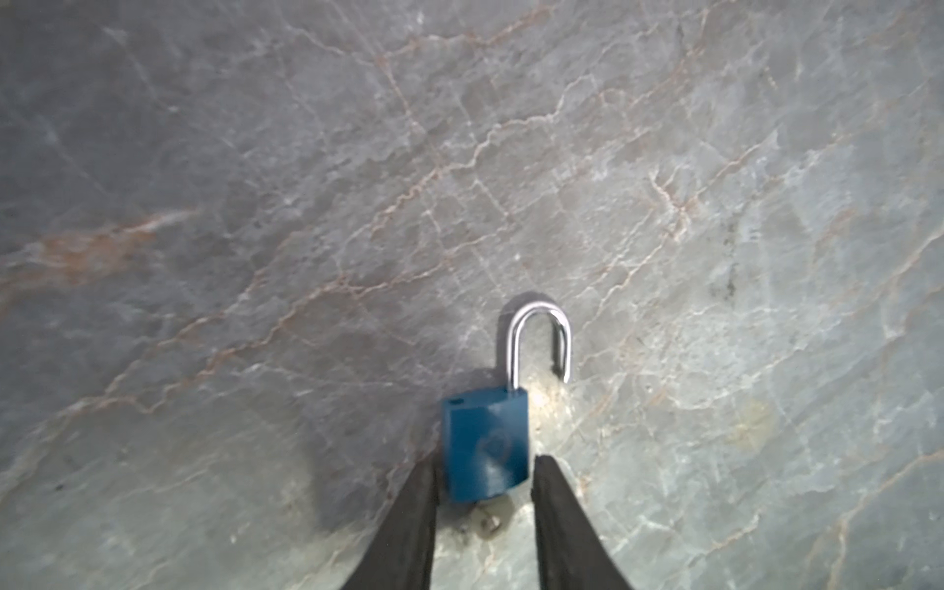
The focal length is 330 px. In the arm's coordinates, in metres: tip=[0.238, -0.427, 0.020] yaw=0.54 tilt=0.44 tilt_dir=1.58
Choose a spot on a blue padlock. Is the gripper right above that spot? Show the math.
Blue padlock: at (486, 456)
Where the gripper would land: (475, 482)
Gap right in the picture ≈ 0.003 m
Gap up in the picture ≈ 0.009 m
Picture right, in the arm's axes = (cos(yaw), sin(yaw)) = (cos(0.54), sin(0.54)) = (0.858, 0.514)
Picture up, in the arm's axes = (-sin(yaw), cos(yaw)) = (-0.514, 0.858)
Move = gap right × picture right + gap up × picture up = 0.003 × (0.858, 0.514) + 0.009 × (-0.514, 0.858) = (-0.002, 0.009) m
New position = tip + move = (0.238, -0.427) + (-0.002, 0.009) = (0.236, -0.418) m
Length of the move = √((-0.002)² + 0.009²) = 0.009 m
Lined up (within 0.02 m)? 0.009 < 0.02, so yes
